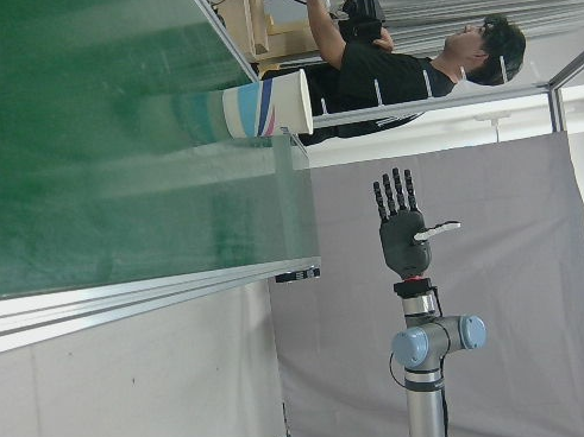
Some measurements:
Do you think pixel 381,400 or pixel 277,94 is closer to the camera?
Pixel 277,94

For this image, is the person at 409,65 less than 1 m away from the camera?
No

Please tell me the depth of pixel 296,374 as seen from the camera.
1.65 m

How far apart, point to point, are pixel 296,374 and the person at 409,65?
1.04 m

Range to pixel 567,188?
1.53 m

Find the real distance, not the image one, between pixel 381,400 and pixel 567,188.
0.81 m

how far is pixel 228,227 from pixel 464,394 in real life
1.28 m

